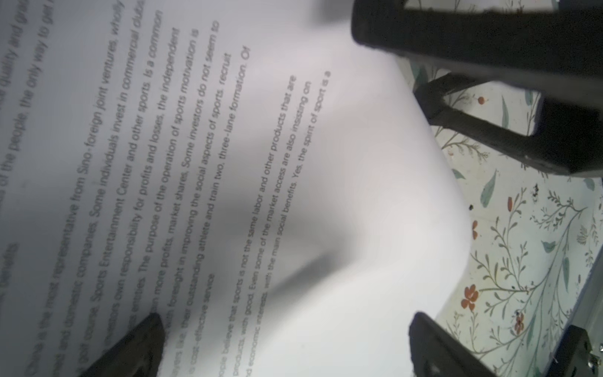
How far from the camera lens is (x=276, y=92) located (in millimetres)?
104

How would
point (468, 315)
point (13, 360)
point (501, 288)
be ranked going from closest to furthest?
point (13, 360)
point (468, 315)
point (501, 288)

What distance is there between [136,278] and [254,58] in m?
0.092

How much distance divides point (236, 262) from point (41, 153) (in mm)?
76

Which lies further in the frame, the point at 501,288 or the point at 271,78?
the point at 501,288

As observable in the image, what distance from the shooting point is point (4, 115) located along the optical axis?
7.1 cm

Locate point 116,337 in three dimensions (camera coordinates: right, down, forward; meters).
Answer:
(-0.068, 0.051, 0.088)

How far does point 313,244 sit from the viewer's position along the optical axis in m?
0.122

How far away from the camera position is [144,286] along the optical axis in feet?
0.301

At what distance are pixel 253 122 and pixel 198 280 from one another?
65 millimetres

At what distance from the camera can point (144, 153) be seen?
0.089 meters

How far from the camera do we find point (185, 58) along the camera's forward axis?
91mm

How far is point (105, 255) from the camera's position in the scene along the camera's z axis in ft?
0.281

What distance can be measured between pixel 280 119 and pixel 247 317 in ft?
0.271

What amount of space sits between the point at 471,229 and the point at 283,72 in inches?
6.67

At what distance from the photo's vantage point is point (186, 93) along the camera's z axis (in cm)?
9.2

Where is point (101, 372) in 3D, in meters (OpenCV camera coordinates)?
(-0.053, 0.046, 0.064)

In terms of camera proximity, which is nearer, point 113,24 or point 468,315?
point 113,24

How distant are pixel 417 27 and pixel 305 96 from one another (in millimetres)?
51

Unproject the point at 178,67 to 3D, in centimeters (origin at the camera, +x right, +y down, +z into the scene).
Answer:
(-4.6, -4.2, 9.0)

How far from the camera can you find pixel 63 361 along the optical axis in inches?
3.21

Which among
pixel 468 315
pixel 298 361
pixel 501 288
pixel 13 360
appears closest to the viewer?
pixel 13 360

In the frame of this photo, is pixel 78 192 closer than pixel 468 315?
Yes
